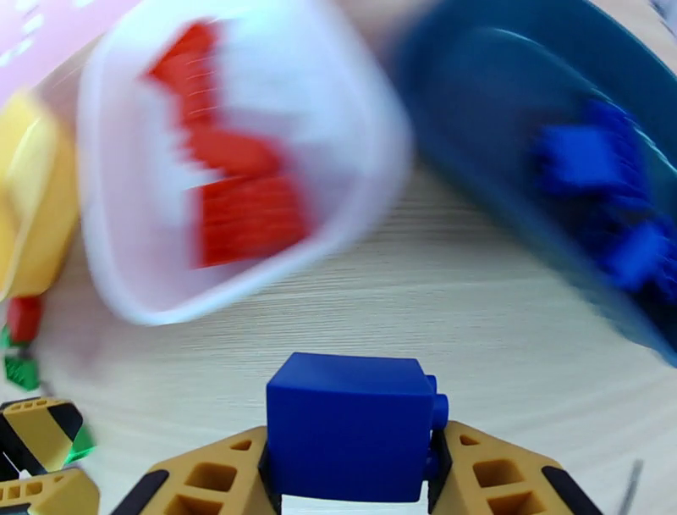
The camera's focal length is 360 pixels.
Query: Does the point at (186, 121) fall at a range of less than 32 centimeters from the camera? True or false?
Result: True
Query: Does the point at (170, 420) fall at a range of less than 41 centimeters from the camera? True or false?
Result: True
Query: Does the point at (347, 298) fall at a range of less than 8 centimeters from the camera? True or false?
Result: False
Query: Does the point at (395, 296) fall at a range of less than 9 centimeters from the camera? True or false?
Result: False
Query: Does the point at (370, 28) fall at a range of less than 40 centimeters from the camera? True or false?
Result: True
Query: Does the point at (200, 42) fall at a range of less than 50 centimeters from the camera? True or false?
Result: True
